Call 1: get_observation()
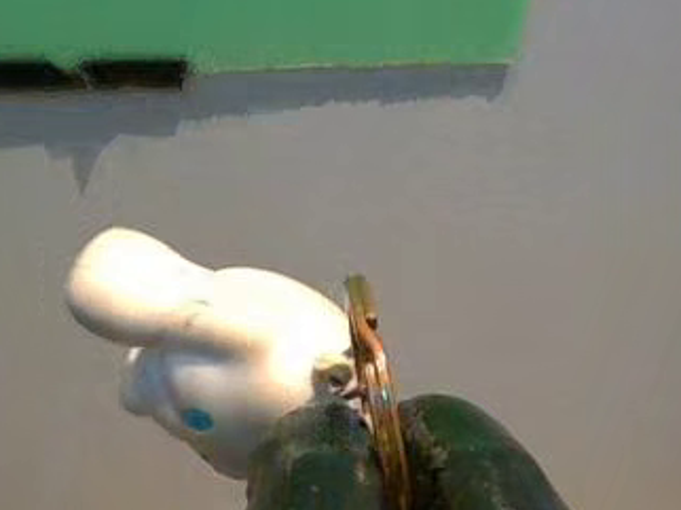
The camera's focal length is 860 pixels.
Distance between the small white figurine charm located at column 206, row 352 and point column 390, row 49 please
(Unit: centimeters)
37.1
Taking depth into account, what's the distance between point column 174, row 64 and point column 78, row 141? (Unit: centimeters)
6.5
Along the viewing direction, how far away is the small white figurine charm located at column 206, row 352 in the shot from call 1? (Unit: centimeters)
11.0
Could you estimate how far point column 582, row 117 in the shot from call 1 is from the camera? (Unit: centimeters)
52.6
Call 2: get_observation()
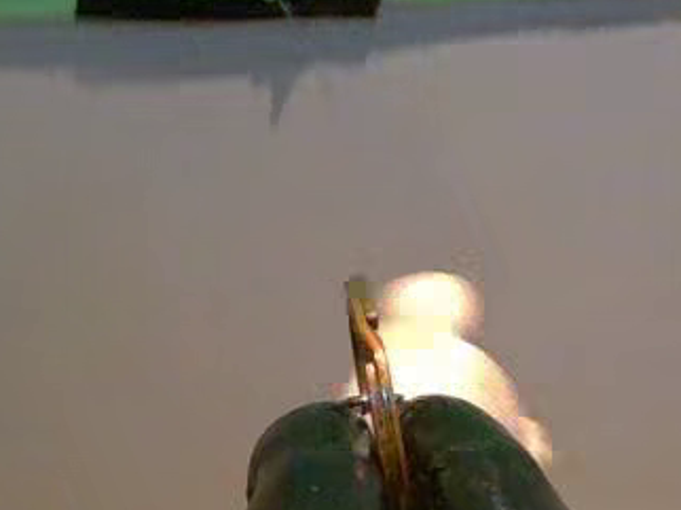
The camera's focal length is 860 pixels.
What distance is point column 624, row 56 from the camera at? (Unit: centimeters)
50.4
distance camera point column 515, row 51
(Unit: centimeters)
49.8
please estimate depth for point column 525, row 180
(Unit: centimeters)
54.3
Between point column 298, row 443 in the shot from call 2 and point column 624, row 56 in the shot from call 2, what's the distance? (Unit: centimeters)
47.6
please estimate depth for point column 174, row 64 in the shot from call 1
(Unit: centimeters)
43.3
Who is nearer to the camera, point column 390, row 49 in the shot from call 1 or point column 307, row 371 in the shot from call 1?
point column 307, row 371 in the shot from call 1
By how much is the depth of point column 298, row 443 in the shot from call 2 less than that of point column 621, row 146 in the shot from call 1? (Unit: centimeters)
46.9
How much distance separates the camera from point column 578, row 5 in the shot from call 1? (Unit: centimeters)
48.3
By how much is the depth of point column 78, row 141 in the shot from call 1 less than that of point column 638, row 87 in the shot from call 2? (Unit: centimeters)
6.8
